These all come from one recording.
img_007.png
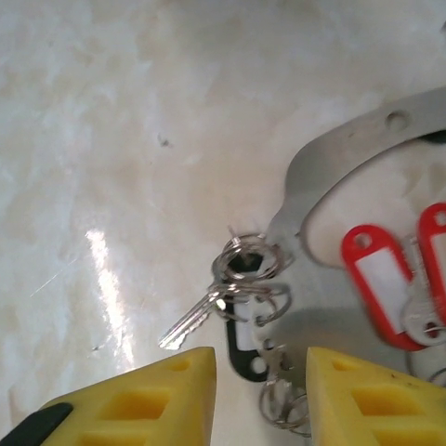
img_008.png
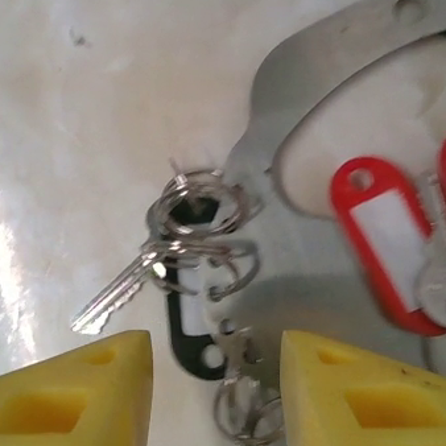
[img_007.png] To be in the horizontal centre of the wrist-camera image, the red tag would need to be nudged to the left.
